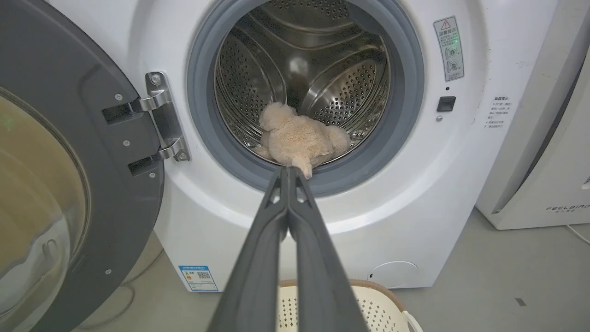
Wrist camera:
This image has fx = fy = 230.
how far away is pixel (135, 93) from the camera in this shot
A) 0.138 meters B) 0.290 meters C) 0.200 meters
B

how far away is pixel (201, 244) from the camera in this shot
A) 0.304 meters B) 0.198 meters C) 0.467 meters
C

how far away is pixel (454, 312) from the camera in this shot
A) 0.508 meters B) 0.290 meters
A

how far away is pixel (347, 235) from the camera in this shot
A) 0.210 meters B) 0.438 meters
B

